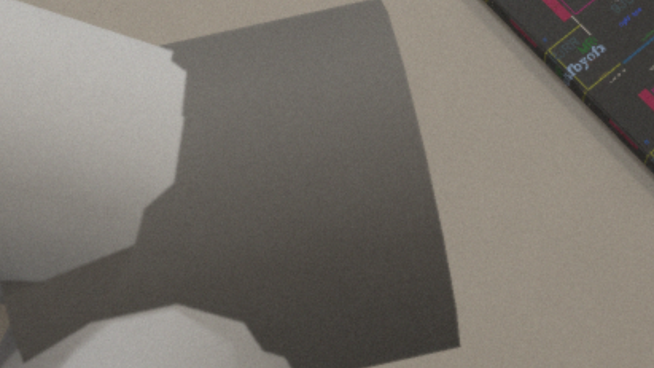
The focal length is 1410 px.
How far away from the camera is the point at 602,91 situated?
66.8cm

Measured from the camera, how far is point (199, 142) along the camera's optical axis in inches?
11.68

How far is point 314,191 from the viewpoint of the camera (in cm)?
29.3

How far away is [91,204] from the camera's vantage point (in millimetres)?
288

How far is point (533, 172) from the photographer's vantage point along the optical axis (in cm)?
67.0

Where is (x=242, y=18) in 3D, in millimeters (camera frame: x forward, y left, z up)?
(709, 43, 84)

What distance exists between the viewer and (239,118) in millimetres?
298

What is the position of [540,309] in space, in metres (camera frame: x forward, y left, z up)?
(0.649, -0.098, -0.058)

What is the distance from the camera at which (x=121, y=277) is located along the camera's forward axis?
11.58 inches

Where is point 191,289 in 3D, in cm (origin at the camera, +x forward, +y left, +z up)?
(29.5, 2.8, -2.2)

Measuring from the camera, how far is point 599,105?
0.667 metres

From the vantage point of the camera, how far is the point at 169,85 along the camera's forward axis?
0.995 ft
